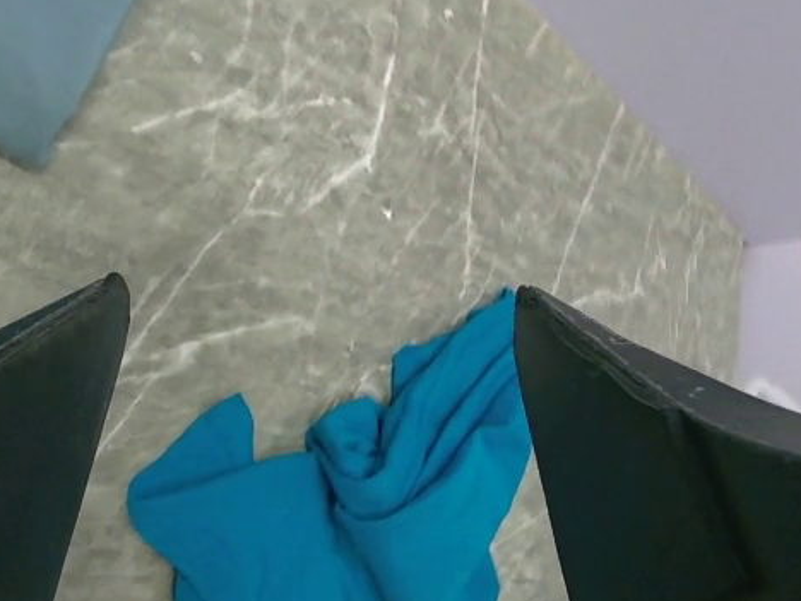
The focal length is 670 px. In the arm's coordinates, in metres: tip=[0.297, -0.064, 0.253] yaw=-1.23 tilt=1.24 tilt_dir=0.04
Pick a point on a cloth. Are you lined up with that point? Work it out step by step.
Cloth: pixel (368, 526)
Spot straight below the gripper: (17, 340)
Offset right in the image ~ 0.188 m
Offset up in the image ~ -0.098 m
Image right, in the arm's axes = (cos(yaw), sin(yaw)) = (cos(-1.23), sin(-1.23)) = (0.334, -0.942)
Image up, in the arm's axes = (-sin(yaw), cos(yaw)) = (0.942, 0.334)
Move = offset right * image right + offset up * image up = 0.188 * (0.334, -0.942) + (-0.098) * (0.942, 0.334) = (-0.030, -0.210) m
New position = tip + move = (0.297, -0.064) + (-0.030, -0.210) = (0.267, -0.274) m
Length of the move = sqrt((-0.030)**2 + (-0.210)**2) = 0.212 m
Lined up (within 0.02 m)? 0.212 >= 0.02, so no
